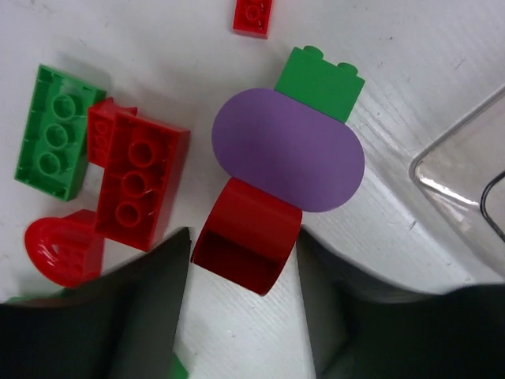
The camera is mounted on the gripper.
If the two objects switched spots, which would shift left in the camera's view, the small red lego at (251, 21) or the green brick at (328, 87)?
1) the green brick 2) the small red lego
1
A tally swapped the sizes of the two items. Which item, the green brick at (328, 87) or the purple curved brick at (276, 144), did it record as the small one?
1) the purple curved brick 2) the green brick
1
If both were moved onto an empty tray, which would take up less of its surface, the green brick at (328, 87) or the purple curved brick at (276, 144)?
1) the purple curved brick 2) the green brick
2
Which way does the small red lego at (251, 21) slide in the picture if it's pulled toward the green brick at (328, 87), left or right?
1) right 2) left
1
